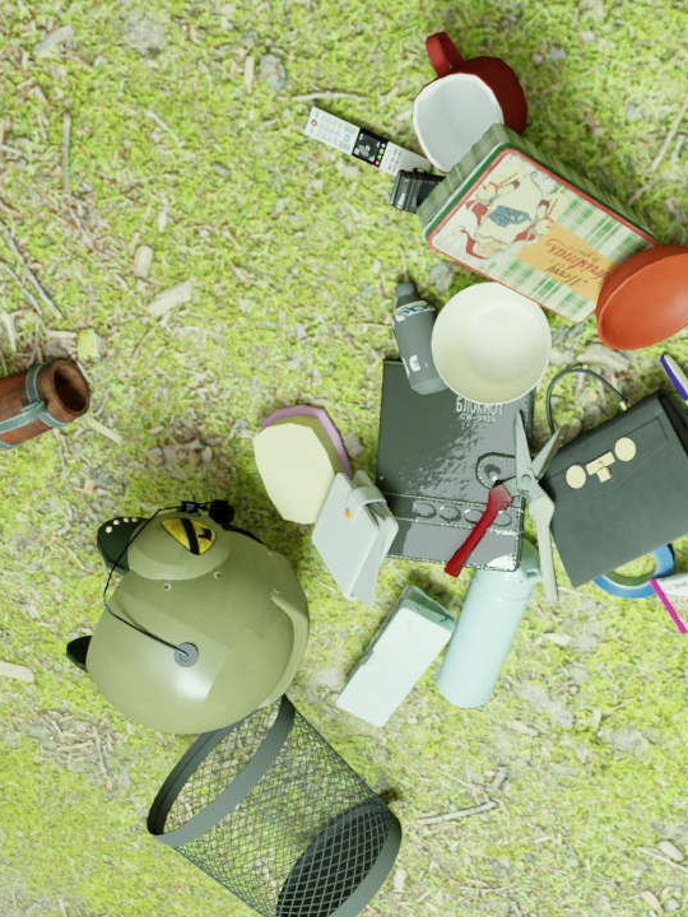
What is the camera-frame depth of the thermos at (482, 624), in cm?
128.6
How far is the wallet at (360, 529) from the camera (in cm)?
120.5
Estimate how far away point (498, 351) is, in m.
1.094
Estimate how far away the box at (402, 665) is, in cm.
133.6
